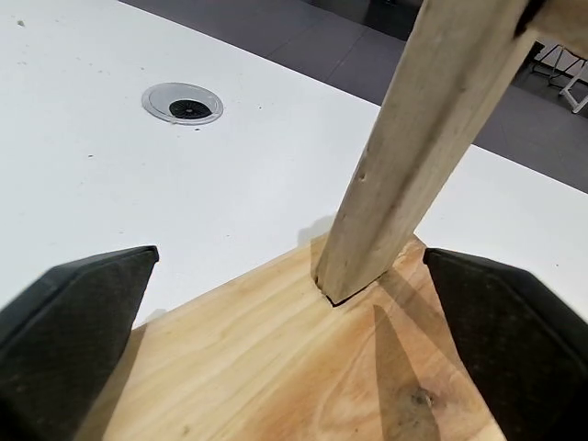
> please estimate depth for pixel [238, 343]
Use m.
About 0.105 m
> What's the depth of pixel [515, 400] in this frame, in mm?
About 61 mm
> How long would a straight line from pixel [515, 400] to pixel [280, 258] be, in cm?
About 9.8 cm
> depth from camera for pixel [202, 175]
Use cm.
About 20.2 cm
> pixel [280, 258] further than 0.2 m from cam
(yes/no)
No
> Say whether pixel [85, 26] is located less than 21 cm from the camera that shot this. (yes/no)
No
